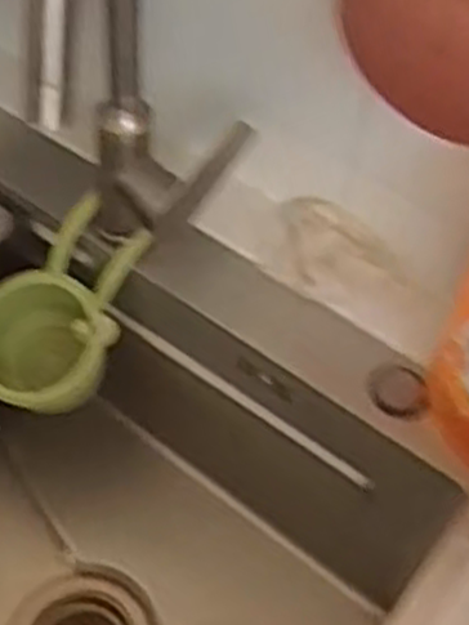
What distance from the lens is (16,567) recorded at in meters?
0.79

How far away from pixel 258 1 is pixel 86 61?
13.4 centimetres

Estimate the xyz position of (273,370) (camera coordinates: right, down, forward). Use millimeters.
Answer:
(27, 39, 684)

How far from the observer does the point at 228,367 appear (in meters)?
0.72

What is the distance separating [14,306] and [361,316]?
0.938ft

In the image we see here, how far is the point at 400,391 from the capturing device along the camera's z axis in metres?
0.66

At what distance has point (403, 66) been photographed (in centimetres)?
52.8

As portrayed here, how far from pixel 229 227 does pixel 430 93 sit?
0.24 metres

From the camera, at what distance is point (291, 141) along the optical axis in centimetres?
71.0

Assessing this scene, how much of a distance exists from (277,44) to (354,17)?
0.612 feet

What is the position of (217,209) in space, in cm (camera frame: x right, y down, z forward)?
(-1.3, -7.9, 73.0)

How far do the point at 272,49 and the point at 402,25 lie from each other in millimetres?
207

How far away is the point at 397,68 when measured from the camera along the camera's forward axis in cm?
53.1

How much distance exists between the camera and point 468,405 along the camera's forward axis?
24.02 inches

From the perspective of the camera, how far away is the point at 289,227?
741mm

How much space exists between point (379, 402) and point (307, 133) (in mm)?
198

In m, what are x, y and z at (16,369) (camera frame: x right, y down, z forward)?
(-0.182, 0.046, 0.806)

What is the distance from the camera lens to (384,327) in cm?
70.2
